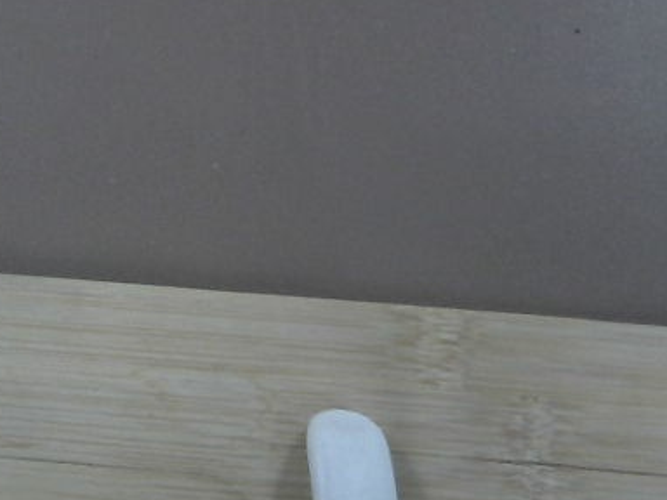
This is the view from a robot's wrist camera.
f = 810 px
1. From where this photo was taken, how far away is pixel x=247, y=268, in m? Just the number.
0.207
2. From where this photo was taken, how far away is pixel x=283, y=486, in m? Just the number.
0.176
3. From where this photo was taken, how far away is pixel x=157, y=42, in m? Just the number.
0.228
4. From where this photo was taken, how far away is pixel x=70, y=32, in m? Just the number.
0.228
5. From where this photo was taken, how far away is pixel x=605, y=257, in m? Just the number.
0.211
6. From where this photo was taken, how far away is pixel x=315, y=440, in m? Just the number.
0.168
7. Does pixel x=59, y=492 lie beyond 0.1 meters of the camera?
Yep.
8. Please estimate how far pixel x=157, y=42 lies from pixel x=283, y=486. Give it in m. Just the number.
0.128
